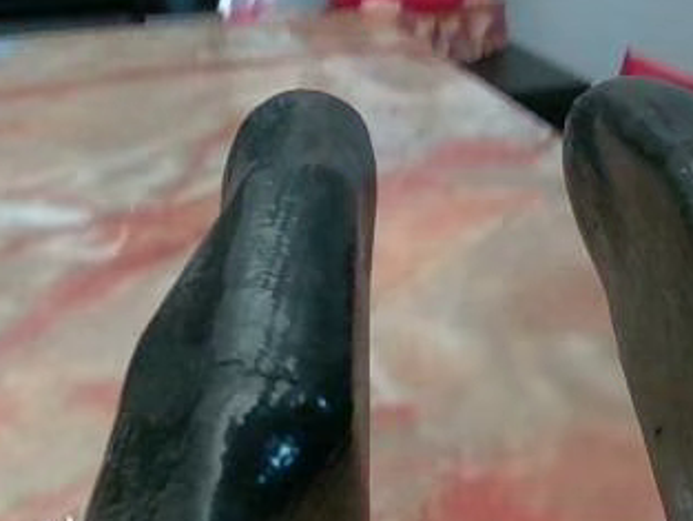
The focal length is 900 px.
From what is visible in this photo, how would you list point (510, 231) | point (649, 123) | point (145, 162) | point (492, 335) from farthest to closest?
point (145, 162) > point (510, 231) > point (492, 335) > point (649, 123)

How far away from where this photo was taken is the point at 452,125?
527 mm

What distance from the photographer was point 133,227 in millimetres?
414

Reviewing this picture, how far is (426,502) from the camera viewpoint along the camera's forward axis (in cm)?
25.7

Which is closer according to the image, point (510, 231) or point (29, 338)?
point (29, 338)

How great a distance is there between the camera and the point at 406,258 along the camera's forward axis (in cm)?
38.1

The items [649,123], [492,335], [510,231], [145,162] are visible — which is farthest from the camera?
[145,162]

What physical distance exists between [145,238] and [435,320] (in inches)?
5.66

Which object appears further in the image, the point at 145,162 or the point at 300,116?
the point at 145,162

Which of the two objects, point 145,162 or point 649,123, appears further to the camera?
point 145,162

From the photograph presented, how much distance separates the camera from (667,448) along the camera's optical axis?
79mm

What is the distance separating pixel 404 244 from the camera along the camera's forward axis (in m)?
0.393

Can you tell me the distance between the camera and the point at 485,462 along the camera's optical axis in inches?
10.64

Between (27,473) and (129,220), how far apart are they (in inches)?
6.66

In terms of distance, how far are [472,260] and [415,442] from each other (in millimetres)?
118

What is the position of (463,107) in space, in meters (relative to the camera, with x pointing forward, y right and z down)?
(0.556, 0.074, -0.098)

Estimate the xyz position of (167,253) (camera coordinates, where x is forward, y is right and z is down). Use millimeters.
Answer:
(389, -78, -4)

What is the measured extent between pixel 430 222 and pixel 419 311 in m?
0.076

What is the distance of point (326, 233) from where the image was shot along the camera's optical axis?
7.0 centimetres

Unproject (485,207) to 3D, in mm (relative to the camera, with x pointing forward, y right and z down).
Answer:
(426, 67, -26)

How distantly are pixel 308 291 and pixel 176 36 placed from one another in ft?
2.484

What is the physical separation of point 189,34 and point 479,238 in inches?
18.83

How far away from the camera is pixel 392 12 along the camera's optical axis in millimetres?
1137
